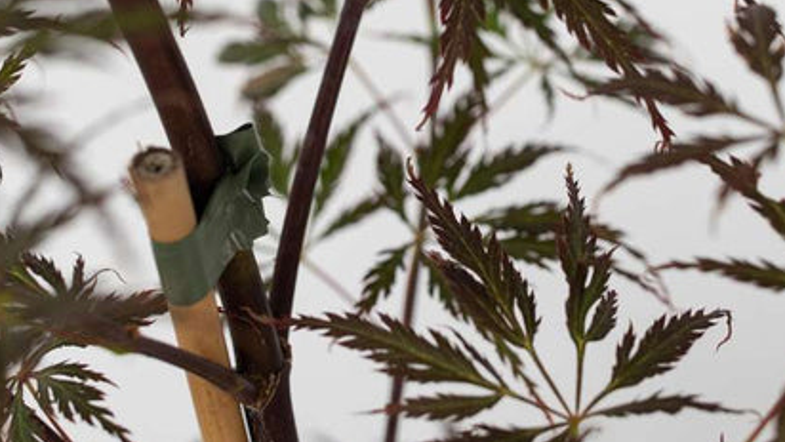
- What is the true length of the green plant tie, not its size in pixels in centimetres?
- roughly 3.6 cm
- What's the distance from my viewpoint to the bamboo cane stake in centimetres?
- roughly 44.2 cm
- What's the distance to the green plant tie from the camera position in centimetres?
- roughly 42.5 cm
